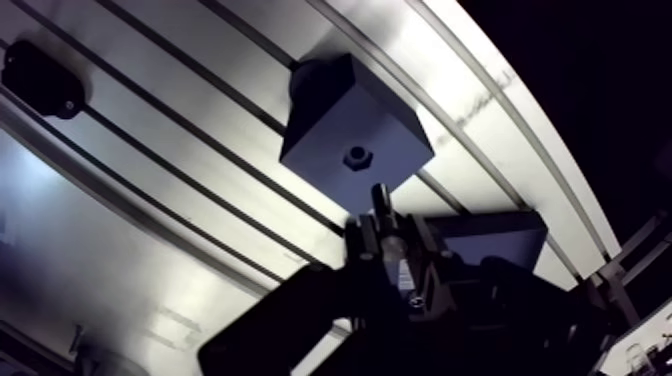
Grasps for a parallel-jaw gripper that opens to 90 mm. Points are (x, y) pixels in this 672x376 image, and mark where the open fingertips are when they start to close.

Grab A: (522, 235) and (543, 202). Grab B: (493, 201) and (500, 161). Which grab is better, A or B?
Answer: A

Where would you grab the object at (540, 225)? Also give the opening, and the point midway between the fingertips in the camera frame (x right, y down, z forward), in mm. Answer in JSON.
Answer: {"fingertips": [[506, 237], [514, 203]], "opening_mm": 45, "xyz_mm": [189, 29, 350]}

